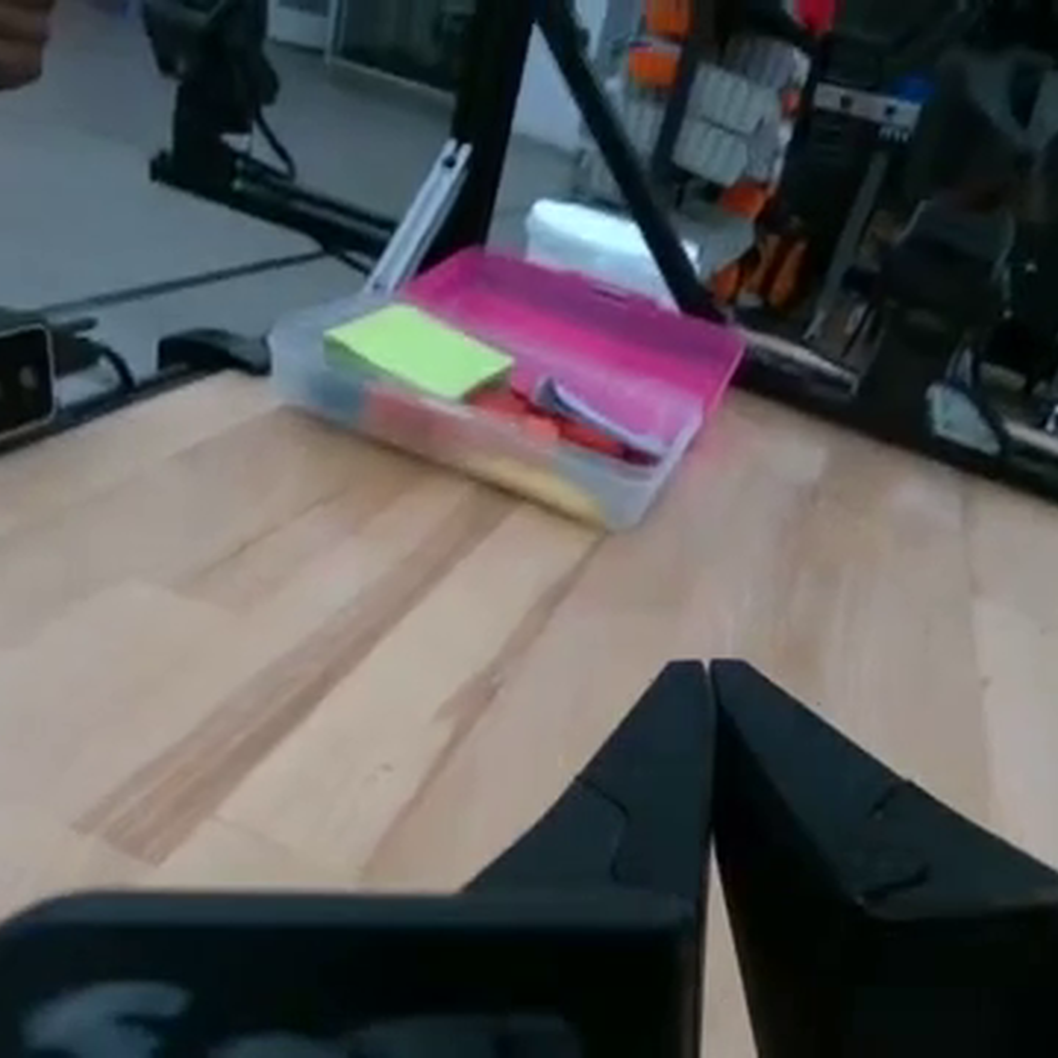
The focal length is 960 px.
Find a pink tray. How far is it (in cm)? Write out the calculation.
Pixel: (556, 318)
Endpoints: (419, 277), (731, 381)
Size in the image = √((731 - 419)² + (381 - 277)²) = 329 px
Physical size ≈ 21.9 cm
Depth = focal length · physical size / size in the image = 960 · 21.9 / 329 = 63.9 cm
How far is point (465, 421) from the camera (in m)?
0.462
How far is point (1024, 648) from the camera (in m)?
0.479
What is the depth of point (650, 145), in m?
2.544
